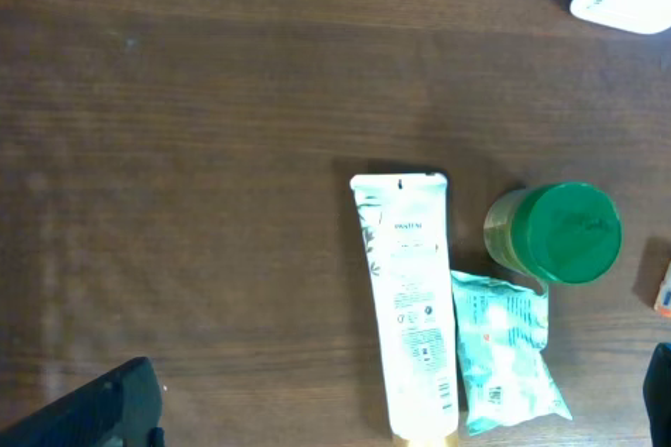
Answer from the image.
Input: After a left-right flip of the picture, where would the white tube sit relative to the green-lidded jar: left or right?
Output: Right.
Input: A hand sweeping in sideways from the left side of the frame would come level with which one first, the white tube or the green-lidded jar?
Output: The white tube.
